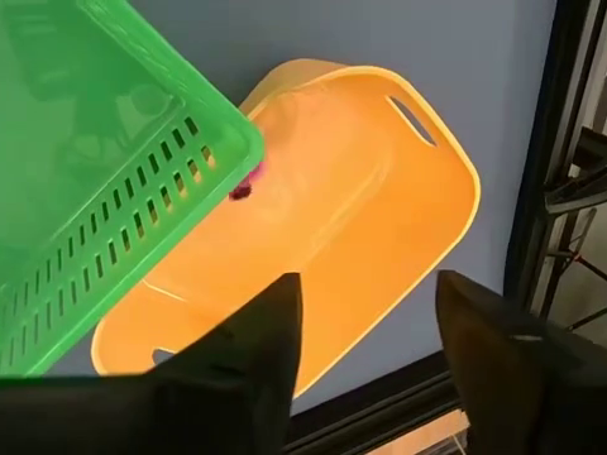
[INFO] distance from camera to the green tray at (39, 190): 17 cm.
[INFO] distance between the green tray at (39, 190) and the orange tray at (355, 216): 14 cm.
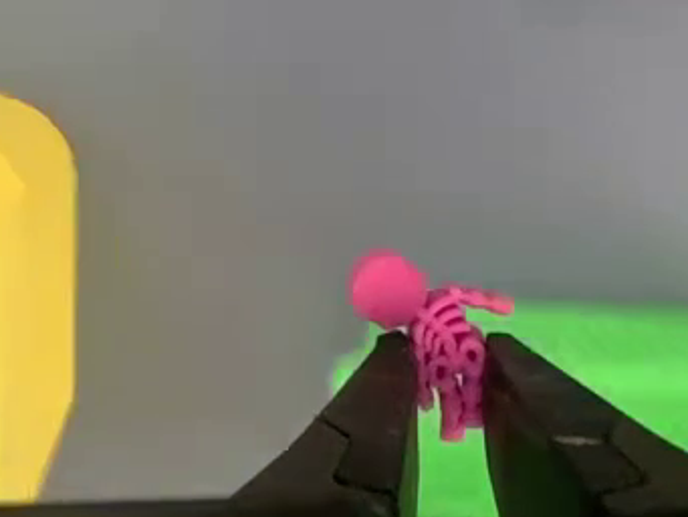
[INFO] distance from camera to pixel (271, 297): 21 cm.
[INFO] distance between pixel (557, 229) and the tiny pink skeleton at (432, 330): 11 cm.
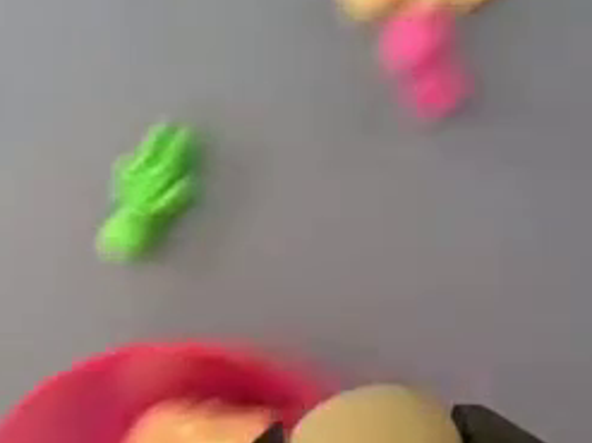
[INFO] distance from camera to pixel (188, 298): 20 cm.
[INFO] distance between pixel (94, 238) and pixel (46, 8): 7 cm.
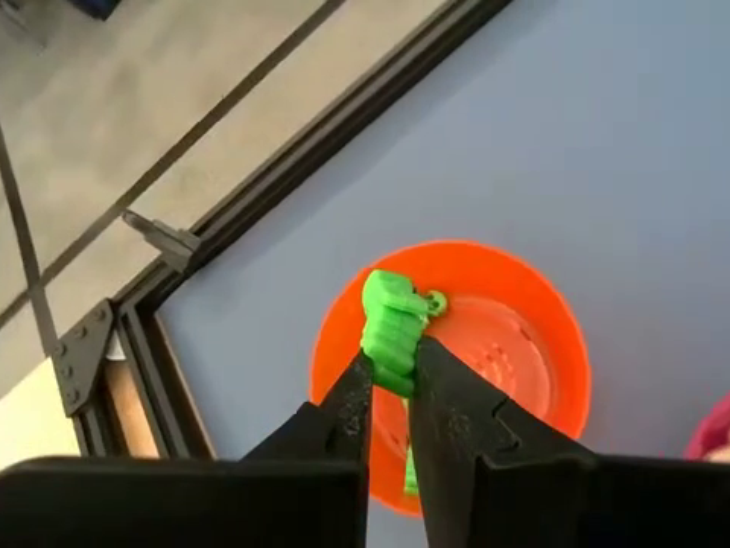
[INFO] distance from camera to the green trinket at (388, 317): 11 cm.
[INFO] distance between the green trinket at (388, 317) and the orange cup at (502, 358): 15 cm.
